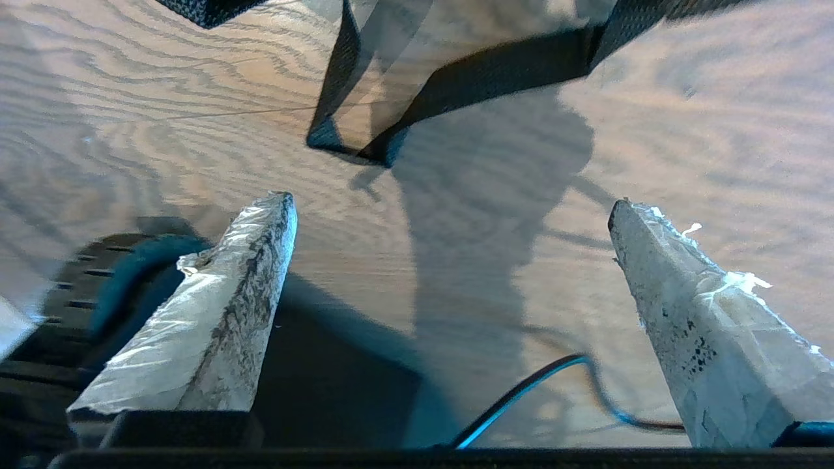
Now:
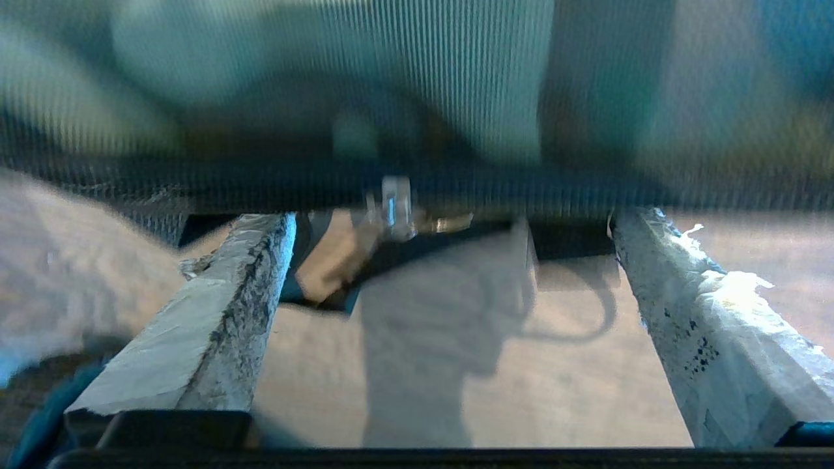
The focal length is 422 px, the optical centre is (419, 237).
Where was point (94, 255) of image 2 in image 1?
[129, 133]
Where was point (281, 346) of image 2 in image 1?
[328, 213]
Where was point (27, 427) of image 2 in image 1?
[100, 294]
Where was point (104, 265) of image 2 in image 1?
[141, 143]
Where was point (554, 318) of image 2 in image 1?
[629, 148]
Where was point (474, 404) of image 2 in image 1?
[533, 260]
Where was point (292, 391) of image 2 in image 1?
[344, 261]
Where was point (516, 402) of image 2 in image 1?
[580, 255]
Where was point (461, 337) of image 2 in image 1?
[520, 183]
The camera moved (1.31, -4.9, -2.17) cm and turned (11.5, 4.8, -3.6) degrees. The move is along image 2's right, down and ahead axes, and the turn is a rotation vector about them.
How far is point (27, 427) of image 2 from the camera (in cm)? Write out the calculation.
Match in image 1: (100, 294)
Lens distortion: small
Corrected for the turn = (100, 294) rotated by (-11.5, -4.8, 3.6) degrees = (17, 367)
Shift in y = 367 − 427 = -60 px
Pixels from centre = 367 − 237 = 130 px
Depth = (focal length × move down − pixels from centre × move ahead) / shift = (422 × (-4.9) − 130 × (-2.17)) / (-60) = (-2067.8 − (-282.1)) / (-60) = -1785.7 / (-60) = 29.8 cm
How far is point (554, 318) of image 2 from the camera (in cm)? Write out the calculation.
Match in image 1: (629, 148)
Lens distortion: small
Corrected for the turn = (629, 148) rotated by (-11.5, -4.8, 3.6) degrees = (585, 247)
Shift in y = 247 − 318 = -71 px
Pixels from centre = 247 − 237 = 10 px
Depth = (focal length × move down − pixels from centre × move ahead) / shift = (422 × (-4.9) − 10 × (-2.17)) / (-71) = (-2067.8 − (-21.7)) / (-71) = -2046.1 / (-71) = 28.8 cm
